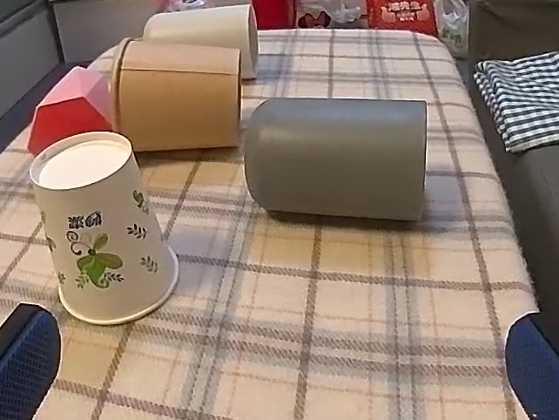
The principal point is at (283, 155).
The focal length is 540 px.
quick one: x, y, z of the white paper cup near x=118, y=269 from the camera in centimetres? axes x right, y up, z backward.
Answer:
(-8.2, -5.6, -25.2)
